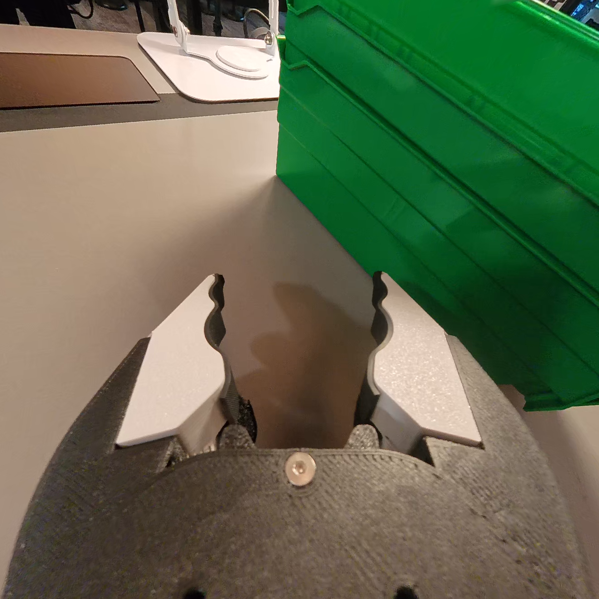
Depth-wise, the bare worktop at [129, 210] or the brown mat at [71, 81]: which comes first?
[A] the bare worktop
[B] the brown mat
A
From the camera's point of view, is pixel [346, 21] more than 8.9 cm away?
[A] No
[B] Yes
B
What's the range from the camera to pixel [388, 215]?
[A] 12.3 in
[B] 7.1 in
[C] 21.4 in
B
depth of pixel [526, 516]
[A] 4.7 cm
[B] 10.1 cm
A
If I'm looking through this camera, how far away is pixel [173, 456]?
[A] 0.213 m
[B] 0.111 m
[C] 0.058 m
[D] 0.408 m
C
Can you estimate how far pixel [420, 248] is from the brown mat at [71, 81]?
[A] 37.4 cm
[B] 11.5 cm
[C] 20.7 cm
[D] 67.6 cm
A
